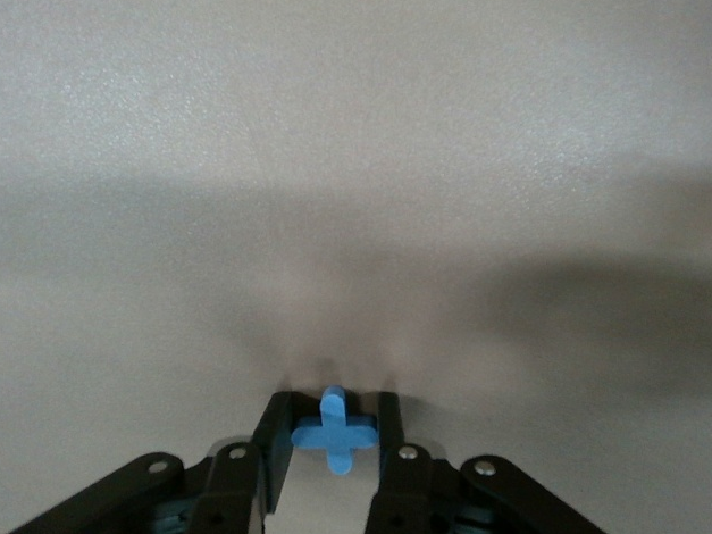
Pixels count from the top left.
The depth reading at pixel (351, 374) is 15 centimetres.
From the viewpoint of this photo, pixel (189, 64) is 14 centimetres away.
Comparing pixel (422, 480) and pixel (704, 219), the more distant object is pixel (704, 219).
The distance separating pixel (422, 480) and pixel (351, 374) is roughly 5 centimetres.
